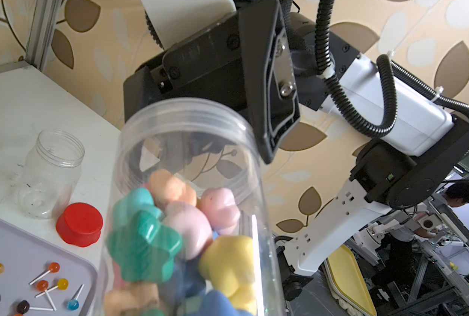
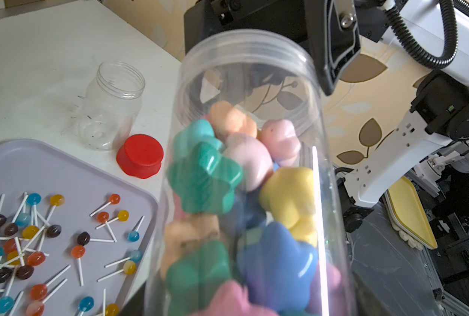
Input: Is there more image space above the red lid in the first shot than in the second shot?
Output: yes
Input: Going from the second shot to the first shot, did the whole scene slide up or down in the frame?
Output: down
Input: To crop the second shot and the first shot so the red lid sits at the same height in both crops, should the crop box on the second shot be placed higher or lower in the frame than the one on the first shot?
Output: higher
